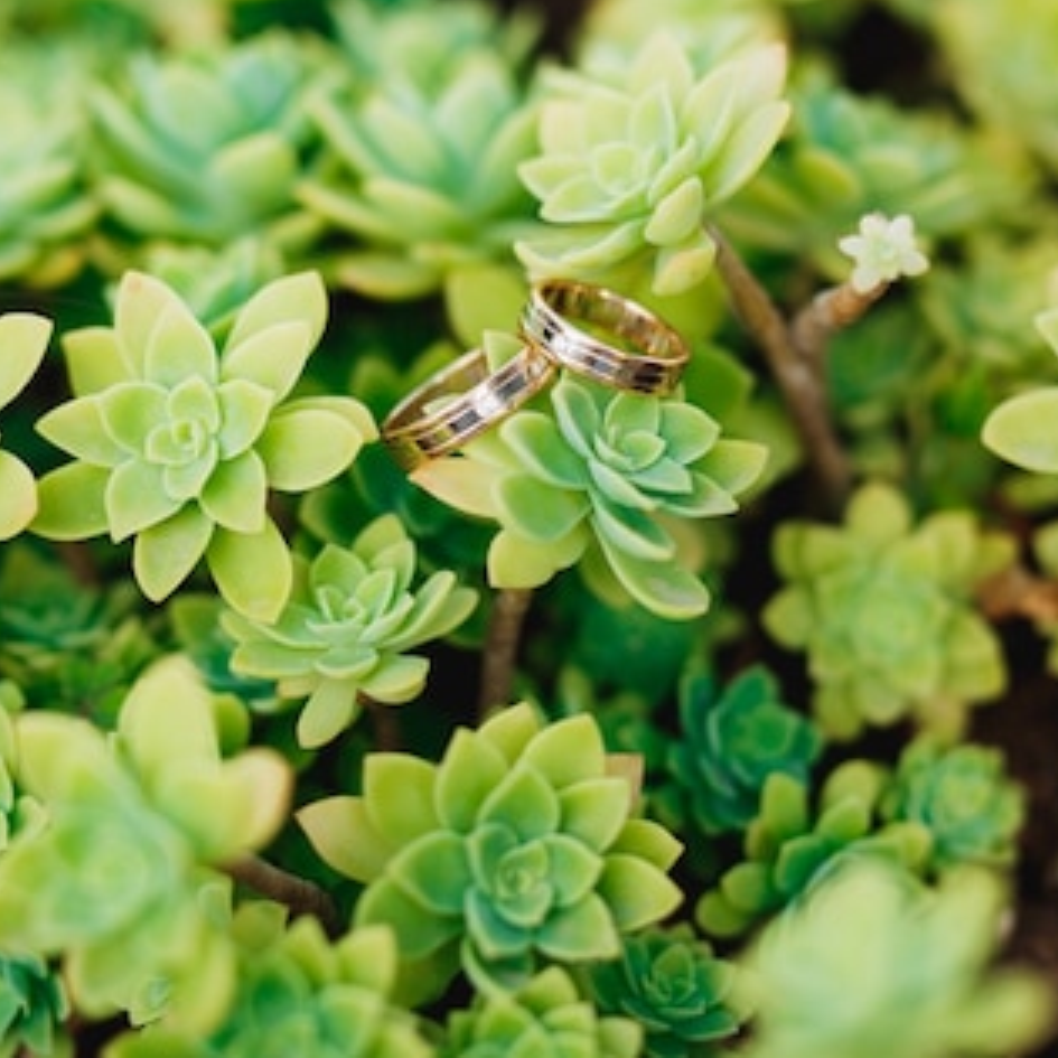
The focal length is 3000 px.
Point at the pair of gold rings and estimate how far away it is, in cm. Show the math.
Pixel: (535, 364)
Endpoints: (381, 434), (663, 320)
Span in pixels = √((663 - 381)² + (434 - 320)²) = 304 px
Physical span ≈ 3.4 cm
Depth = focal length × physical span / span in pixels = 3000 × 3.4 / 304 = 33.6 cm
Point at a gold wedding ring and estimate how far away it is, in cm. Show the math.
Pixel: (461, 404)
Endpoints: (387, 448), (549, 357)
Span in pixels = √((549 - 387)² + (448 - 357)²) = 186 px
Physical span ≈ 2.1 cm
Depth = focal length × physical span / span in pixels = 3000 × 2.1 / 186 = 33.9 cm
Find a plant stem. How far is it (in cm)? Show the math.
Pixel: (787, 374)
Endpoints: (713, 223), (844, 505)
Span in pixels = √((844 - 713)² + (505 - 223)²) = 311 px
Physical span ≈ 3.8 cm
Depth = focal length × physical span / span in pixels = 3000 × 3.8 / 311 = 36.7 cm
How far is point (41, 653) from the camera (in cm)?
35.6
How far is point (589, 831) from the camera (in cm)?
32.3
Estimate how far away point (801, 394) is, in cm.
36.7
